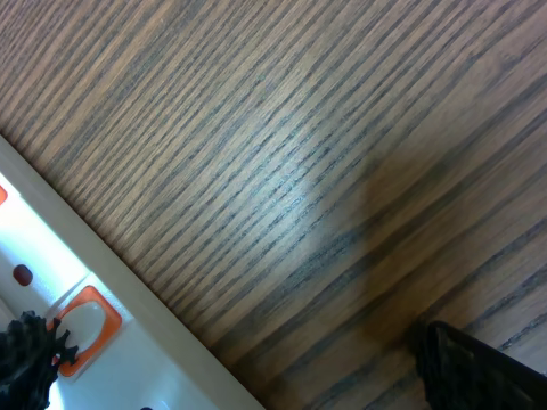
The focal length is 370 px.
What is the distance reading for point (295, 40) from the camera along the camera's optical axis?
0.109 metres

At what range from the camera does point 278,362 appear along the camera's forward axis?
112 mm

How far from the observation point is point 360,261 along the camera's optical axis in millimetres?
106

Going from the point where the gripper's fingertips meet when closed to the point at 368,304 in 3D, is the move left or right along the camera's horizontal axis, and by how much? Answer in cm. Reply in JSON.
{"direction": "right", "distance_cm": 3.4}

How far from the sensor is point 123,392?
98 mm

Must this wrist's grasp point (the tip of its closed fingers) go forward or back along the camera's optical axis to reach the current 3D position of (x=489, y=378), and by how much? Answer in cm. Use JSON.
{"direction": "back", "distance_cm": 2.0}

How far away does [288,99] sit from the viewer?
0.110 m

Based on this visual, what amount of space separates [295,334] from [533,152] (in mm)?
79

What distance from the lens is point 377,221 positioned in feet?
0.345

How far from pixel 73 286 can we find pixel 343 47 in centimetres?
10.4

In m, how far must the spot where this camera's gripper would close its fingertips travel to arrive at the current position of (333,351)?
0.030

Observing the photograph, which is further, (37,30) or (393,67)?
(37,30)

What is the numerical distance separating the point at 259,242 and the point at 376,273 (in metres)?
0.035

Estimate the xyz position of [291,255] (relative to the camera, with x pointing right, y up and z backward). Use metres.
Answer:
(0.005, -0.015, -0.111)

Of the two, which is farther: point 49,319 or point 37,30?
point 37,30

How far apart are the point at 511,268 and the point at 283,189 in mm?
62

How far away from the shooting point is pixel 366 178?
0.105 metres

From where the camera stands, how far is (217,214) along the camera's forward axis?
11.5 cm

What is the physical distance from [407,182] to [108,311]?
3.60 inches

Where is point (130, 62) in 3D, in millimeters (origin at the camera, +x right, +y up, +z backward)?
(-48, 48, -121)

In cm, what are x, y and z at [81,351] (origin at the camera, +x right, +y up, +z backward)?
(-5.4, -4.1, -10.0)

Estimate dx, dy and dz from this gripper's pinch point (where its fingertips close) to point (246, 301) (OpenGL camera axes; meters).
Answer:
(-0.001, 0.005, -0.019)

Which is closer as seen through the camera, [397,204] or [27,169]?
[397,204]

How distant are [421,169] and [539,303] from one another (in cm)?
4.4

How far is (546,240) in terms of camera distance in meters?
0.097
